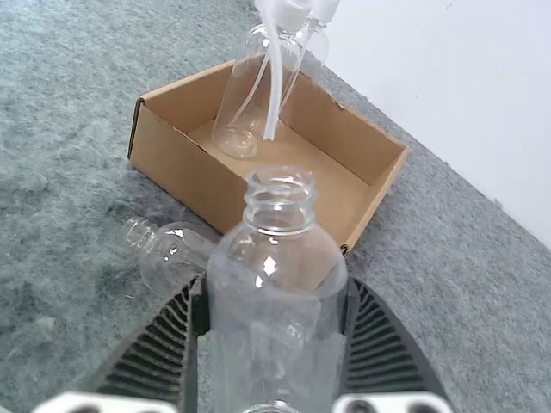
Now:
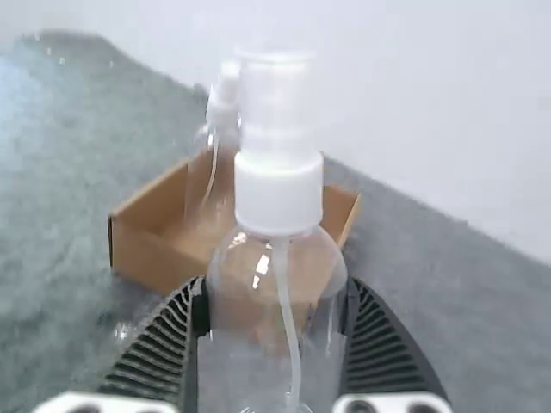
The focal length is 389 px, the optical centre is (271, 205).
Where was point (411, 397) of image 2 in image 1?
on the gripper
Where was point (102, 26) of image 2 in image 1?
out of view
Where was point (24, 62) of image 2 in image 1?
out of view
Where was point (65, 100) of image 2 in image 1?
out of view
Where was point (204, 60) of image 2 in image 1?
out of view
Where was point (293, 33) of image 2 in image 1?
out of view
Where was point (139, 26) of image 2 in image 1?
out of view
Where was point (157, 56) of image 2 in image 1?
out of view
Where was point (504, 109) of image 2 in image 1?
out of view
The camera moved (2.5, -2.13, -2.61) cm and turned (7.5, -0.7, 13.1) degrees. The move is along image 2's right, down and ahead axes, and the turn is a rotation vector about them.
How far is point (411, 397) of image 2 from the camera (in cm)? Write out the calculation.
Same point in image 1: it moves with the camera, so can't triangulate
Depth ≈ 7.8 cm
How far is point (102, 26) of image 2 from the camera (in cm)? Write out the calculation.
Same point in image 1: out of view, so can't triangulate
Depth ≈ 67.0 cm
